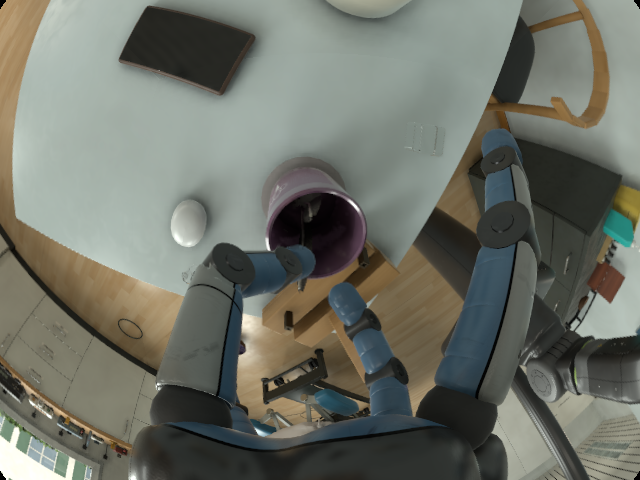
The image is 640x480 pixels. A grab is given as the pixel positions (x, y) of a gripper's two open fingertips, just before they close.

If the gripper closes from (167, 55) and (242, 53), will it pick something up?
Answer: No

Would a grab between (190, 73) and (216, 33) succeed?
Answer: No

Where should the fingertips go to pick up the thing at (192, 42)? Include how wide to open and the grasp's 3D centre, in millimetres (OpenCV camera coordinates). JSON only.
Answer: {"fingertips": [[164, 81], [202, 13]], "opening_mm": 90, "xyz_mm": [-150, -211, 167]}

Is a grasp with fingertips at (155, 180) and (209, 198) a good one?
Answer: No

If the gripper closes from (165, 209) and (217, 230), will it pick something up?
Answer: Yes

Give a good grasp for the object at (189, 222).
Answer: [[168, 213], [214, 227]]

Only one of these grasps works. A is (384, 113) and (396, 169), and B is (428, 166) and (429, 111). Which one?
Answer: B

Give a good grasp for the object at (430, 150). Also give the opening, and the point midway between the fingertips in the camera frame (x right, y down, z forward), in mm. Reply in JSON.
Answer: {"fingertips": [[413, 110], [418, 164]], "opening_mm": 71, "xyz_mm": [119, -126, 259]}

